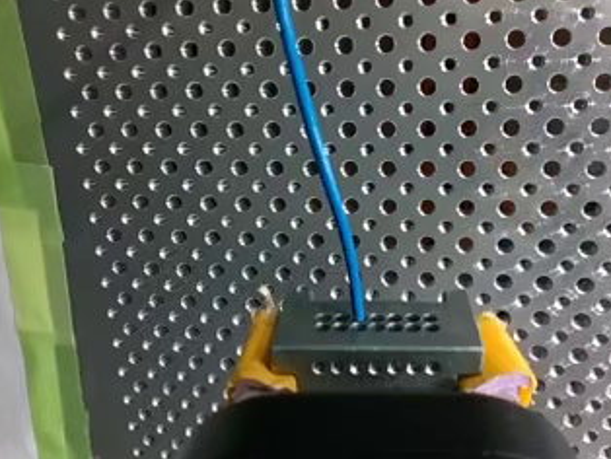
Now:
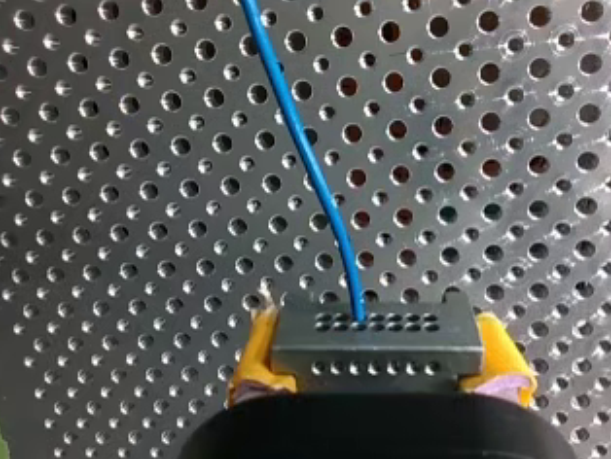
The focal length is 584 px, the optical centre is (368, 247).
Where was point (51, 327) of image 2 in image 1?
[141, 315]
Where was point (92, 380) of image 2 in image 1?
[172, 364]
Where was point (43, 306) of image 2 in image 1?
[137, 295]
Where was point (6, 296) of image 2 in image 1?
[105, 284]
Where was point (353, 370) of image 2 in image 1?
moved
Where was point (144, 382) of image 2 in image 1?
[218, 370]
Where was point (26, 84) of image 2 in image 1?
[147, 104]
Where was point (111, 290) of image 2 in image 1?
[199, 287]
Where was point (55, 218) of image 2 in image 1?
[157, 220]
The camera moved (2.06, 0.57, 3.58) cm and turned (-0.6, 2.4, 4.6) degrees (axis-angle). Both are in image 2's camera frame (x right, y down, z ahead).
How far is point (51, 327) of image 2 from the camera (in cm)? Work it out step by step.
In image 1: (141, 315)
Lens distortion: small
Corrected for the turn = (141, 315) rotated by (0.6, -2.4, -4.6) degrees = (119, 329)
Disparity in x = 119 − 51 = 68 px
Pixels from centre = 119 − 368 = -249 px
Depth = (focal length × move right − pixels from centre × move ahead) ÷ disparity = (584 × 2.06 − (-249) × 3.58) ÷ 68 = (1203.04 − (-891.42)) ÷ 68 = 2094.46 ÷ 68 = 30.8 cm
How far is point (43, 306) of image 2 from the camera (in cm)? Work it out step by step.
In image 1: (137, 295)
Lens distortion: small
Corrected for the turn = (137, 295) rotated by (0.6, -2.4, -4.6) degrees = (113, 309)
Disparity in x = 113 − 43 = 70 px
Pixels from centre = 113 − 368 = -255 px
Depth = (focal length × move right − pixels from centre × move ahead) ÷ disparity = (584 × 2.06 − (-255) × 3.58) ÷ 70 = (1203.04 − (-912.9)) ÷ 70 = 2115.94 ÷ 70 = 30.2 cm
